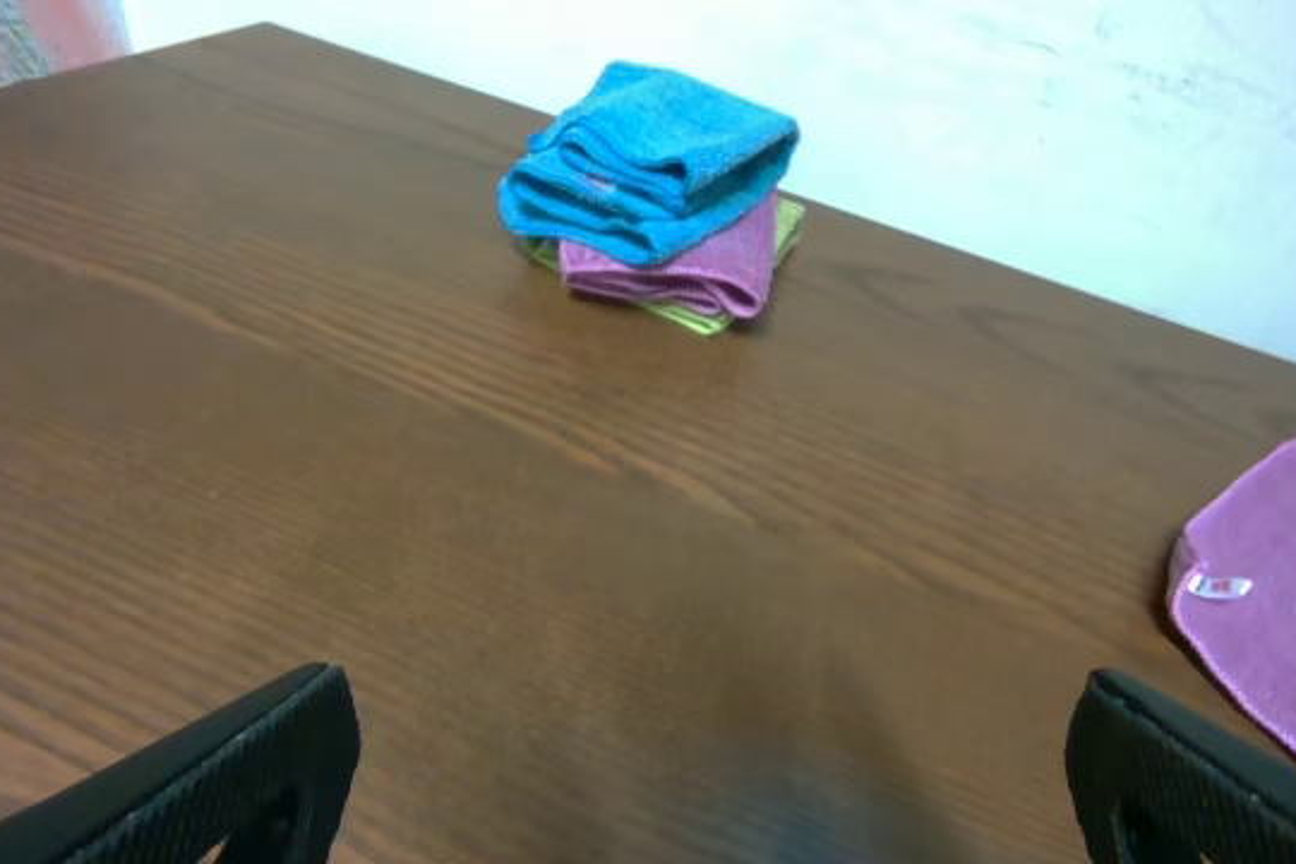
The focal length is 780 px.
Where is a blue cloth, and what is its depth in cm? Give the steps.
Pixel: (661, 157)
Edge pixels: (545, 132), (745, 212)
Apparent size = √((745 - 545)² + (212 - 132)²) = 215 px
Physical size ≈ 11.3 cm
Distance from the camera = focal length × physical size / apparent size = 780 × 11.3 / 215 = 41.0 cm
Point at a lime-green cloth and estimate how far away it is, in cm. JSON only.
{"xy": [538, 248], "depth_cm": 43.1}
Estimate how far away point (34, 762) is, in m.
0.205
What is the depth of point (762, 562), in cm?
31.2
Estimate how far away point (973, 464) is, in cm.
39.2
